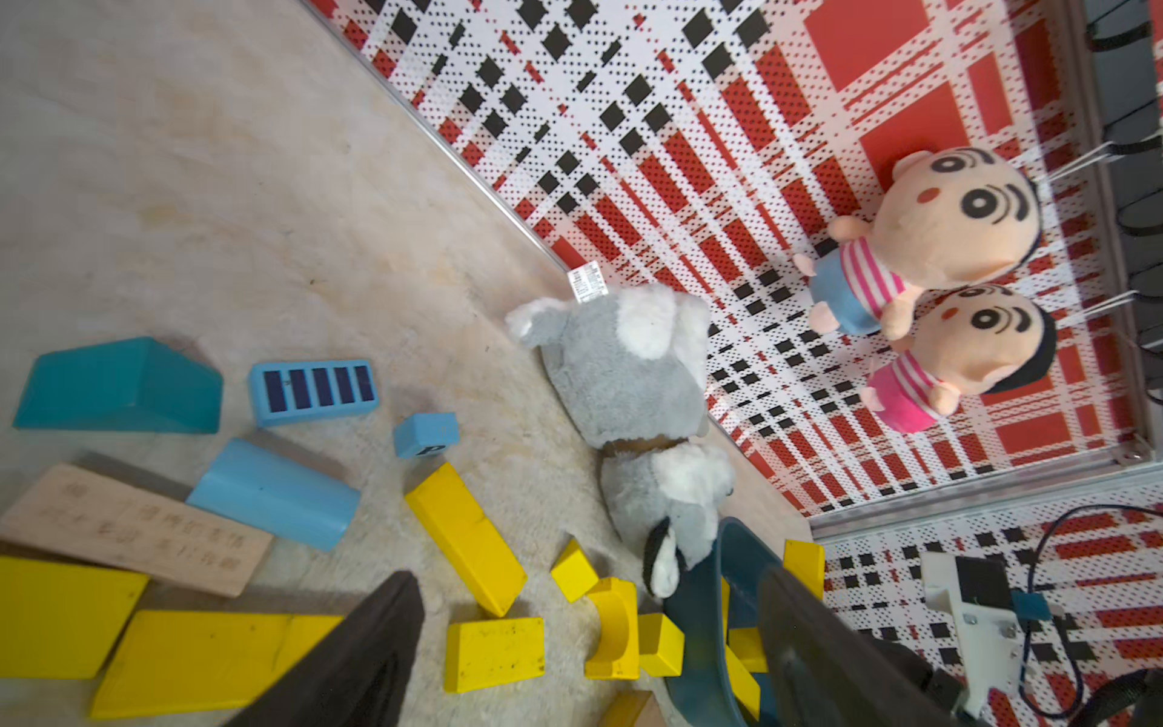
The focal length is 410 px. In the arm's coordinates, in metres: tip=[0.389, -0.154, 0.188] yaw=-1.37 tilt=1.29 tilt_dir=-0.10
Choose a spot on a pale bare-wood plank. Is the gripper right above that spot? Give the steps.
Pale bare-wood plank: pixel (138, 528)
Going straight down, the gripper lands at: (313, 654)
Gap right in the picture ≈ -0.080 m
Gap up in the picture ≈ 0.031 m
Picture right, in the arm's axes = (cos(yaw), sin(yaw)) = (cos(-1.37), sin(-1.37)) = (0.199, -0.980)
Picture up, in the arm's axes = (-sin(yaw), cos(yaw)) = (0.980, 0.199)
Move = gap right × picture right + gap up × picture up = -0.080 × (0.199, -0.980) + 0.031 × (0.980, 0.199) = (0.014, 0.085) m
Target = tip + move = (0.389, -0.154) + (0.014, 0.085) = (0.403, -0.069) m
Length of the move = √(0.014² + 0.085²) = 0.086 m
Lined up (within 0.02 m)? 0.086 ≥ 0.02, so no
